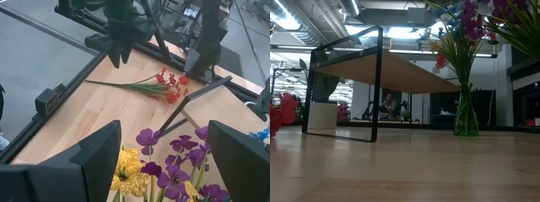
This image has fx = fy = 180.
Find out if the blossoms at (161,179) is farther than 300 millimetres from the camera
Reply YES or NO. NO.
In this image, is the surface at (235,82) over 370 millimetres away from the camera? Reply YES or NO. YES.
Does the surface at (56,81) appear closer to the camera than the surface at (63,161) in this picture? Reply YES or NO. NO.
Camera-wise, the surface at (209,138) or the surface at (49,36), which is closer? The surface at (209,138).
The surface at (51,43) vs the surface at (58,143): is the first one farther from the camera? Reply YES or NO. YES.
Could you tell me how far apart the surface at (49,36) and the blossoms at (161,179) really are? 2046 millimetres.
